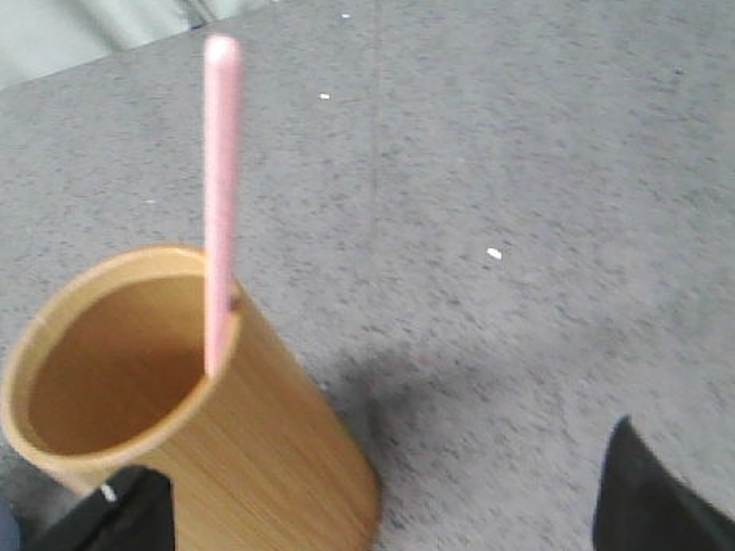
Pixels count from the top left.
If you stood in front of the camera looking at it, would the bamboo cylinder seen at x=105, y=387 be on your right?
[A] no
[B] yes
B
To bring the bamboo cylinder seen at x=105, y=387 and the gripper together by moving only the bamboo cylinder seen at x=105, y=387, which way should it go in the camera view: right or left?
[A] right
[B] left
A
